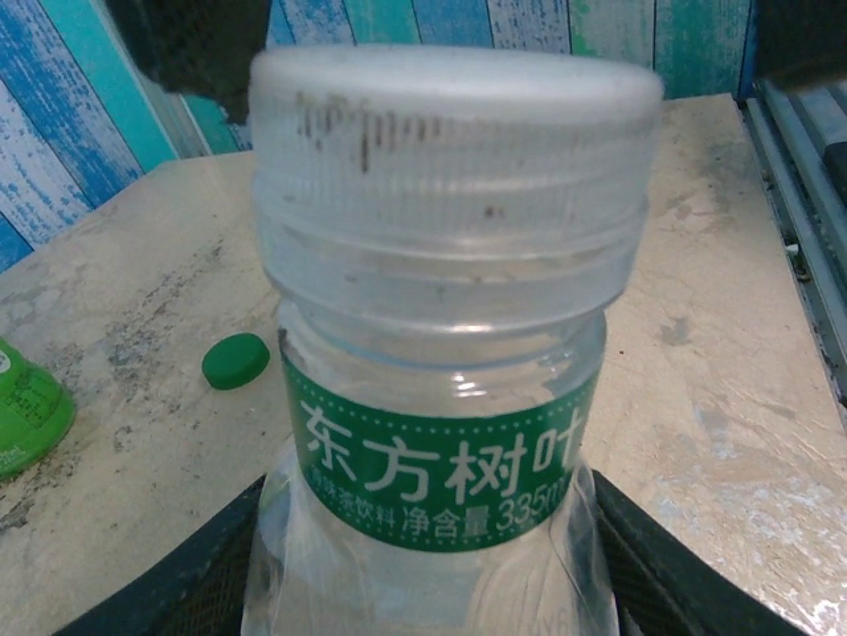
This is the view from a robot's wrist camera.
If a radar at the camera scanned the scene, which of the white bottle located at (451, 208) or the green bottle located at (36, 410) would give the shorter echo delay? the white bottle
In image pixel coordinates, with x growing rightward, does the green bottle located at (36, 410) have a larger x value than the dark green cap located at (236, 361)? no
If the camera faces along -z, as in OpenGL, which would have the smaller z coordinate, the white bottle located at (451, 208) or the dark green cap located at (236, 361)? the dark green cap
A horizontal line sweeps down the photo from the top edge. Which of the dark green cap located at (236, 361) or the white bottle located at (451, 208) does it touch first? the white bottle
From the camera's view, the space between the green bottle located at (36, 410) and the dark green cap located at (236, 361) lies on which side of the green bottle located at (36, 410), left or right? right
